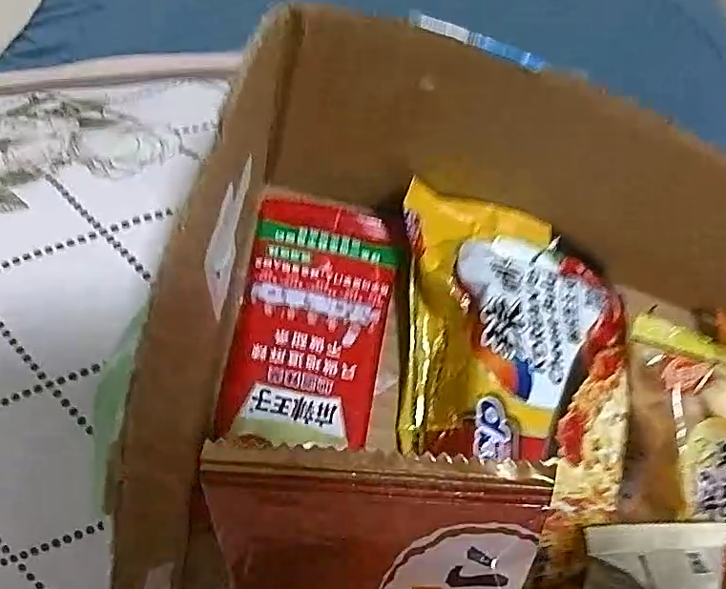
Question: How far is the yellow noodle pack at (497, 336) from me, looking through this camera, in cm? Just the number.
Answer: 20.9

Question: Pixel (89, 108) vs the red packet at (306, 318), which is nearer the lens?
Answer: red packet at (306, 318)

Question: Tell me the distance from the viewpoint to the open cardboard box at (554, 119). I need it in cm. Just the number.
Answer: 19.3

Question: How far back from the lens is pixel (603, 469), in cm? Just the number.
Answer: 20.9

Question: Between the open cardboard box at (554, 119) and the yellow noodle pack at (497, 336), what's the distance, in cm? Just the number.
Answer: 8.2

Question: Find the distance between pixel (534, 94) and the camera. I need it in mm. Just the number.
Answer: 185

